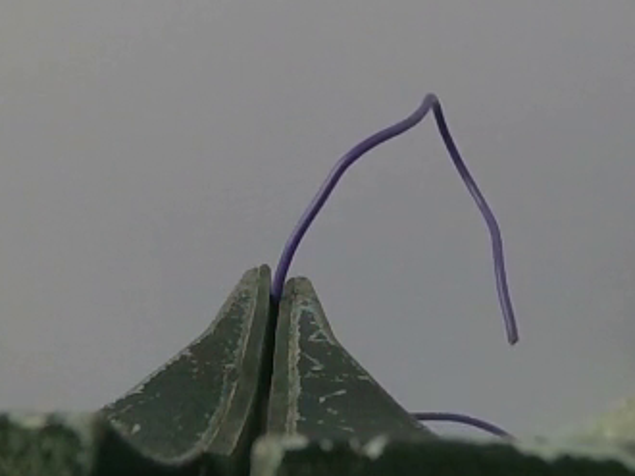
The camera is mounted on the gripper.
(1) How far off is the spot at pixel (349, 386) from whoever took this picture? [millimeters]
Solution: I'd estimate 91 mm.
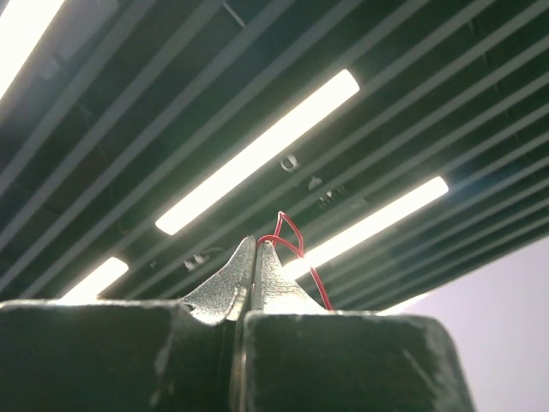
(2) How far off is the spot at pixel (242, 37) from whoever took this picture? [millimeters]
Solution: I'd estimate 1146 mm.
